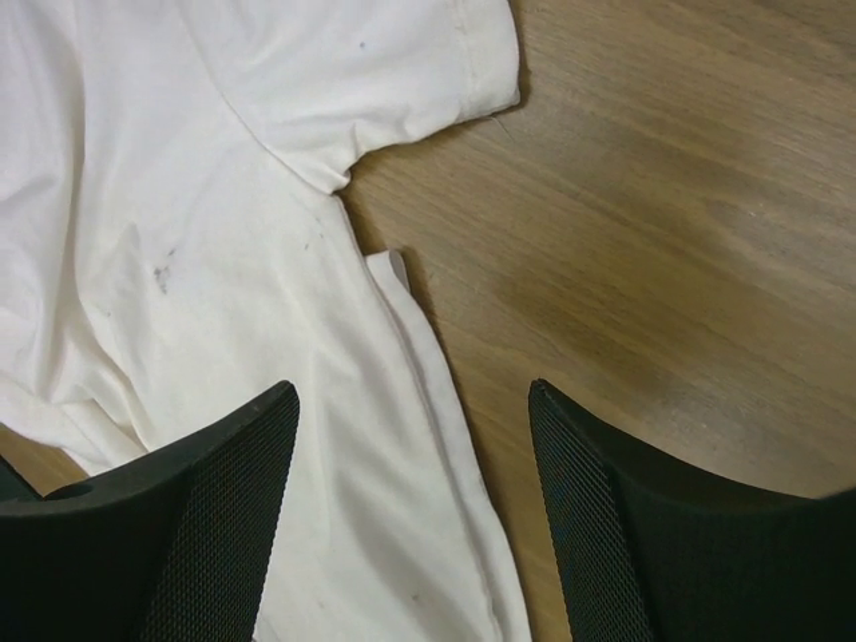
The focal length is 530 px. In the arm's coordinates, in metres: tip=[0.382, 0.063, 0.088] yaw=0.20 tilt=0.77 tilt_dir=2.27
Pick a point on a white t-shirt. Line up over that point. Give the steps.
White t-shirt: at (185, 270)
Spot straight below the gripper: (492, 337)
Error right in the image ≈ -0.152 m
Error up in the image ≈ 0.024 m
Image right, in the arm's axes = (cos(yaw), sin(yaw)) = (cos(0.20), sin(0.20)) = (0.980, 0.199)
Image up, in the arm's axes = (-sin(yaw), cos(yaw)) = (-0.199, 0.980)
Move = error right × image right + error up × image up = -0.152 × (0.980, 0.199) + 0.024 × (-0.199, 0.980) = (-0.154, -0.007) m
Goal = tip + move = (0.382, 0.063) + (-0.154, -0.007) = (0.228, 0.056) m
Length of the move = √((-0.154)² + (-0.007)²) = 0.154 m
Already lined up (within 0.02 m)? 0.154 ≥ 0.02, so no
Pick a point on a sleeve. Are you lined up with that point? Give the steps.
Sleeve: at (331, 80)
Spot straight below the gripper: (492, 337)
Error right in the image ≈ -0.068 m
Error up in the image ≈ 0.104 m
Image right, in the arm's axes = (cos(yaw), sin(yaw)) = (cos(0.20), sin(0.20)) = (0.980, 0.199)
Image up, in the arm's axes = (-sin(yaw), cos(yaw)) = (-0.199, 0.980)
Move = error right × image right + error up × image up = -0.068 × (0.980, 0.199) + 0.104 × (-0.199, 0.980) = (-0.087, 0.088) m
Goal = tip + move = (0.382, 0.063) + (-0.087, 0.088) = (0.295, 0.151) m
Length of the move = √((-0.087)² + 0.088²) = 0.124 m
Lined up (within 0.02 m)? 0.124 ≥ 0.02, so no
